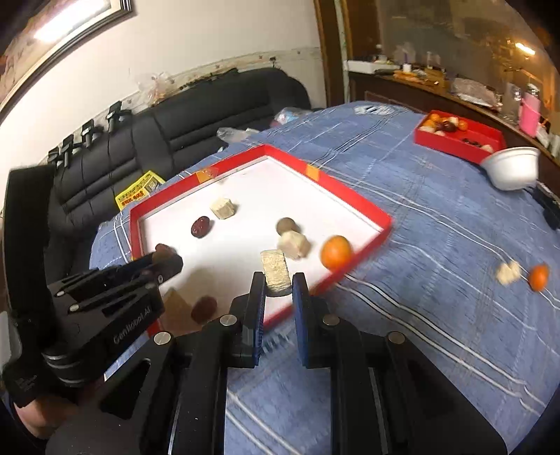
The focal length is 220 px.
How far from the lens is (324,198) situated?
27.6cm

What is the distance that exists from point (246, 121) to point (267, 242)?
1072mm

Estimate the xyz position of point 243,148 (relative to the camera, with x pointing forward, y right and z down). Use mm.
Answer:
(418, -70, -164)

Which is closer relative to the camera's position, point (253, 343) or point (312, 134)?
point (253, 343)

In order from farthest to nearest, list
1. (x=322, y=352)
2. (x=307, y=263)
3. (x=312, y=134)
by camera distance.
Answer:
(x=312, y=134), (x=307, y=263), (x=322, y=352)

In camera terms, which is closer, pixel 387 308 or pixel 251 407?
pixel 251 407

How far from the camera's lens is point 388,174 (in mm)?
299

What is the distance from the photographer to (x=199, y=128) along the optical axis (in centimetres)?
101.7

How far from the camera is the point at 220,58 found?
3.297 feet

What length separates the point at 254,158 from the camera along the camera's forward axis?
364 millimetres

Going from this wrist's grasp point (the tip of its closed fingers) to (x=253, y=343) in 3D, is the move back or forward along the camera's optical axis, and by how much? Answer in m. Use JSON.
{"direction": "back", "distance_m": 0.063}

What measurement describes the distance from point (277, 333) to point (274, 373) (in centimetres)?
3.6

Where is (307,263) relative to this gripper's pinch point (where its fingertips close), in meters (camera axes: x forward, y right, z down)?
(0.082, 0.029, -0.001)

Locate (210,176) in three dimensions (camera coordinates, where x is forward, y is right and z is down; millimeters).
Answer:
(331, -107, -85)

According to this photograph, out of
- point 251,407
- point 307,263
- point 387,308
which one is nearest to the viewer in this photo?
point 251,407

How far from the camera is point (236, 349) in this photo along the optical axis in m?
0.06

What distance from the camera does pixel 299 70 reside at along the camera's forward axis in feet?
4.03

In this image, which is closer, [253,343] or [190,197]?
[253,343]

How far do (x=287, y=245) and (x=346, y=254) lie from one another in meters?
0.06

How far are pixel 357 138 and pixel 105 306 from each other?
468 mm

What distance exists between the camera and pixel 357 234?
8.93 inches

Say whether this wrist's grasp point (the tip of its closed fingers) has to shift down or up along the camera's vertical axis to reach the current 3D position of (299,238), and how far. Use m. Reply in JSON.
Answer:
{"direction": "up", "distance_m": 0.027}

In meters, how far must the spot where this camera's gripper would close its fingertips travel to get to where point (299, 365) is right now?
0.08

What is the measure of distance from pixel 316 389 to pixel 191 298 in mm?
145

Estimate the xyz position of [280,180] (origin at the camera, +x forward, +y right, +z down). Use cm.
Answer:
(31.7, 0.5, -7.1)

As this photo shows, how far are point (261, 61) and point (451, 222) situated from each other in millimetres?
1451

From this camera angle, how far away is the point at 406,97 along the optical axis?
669mm
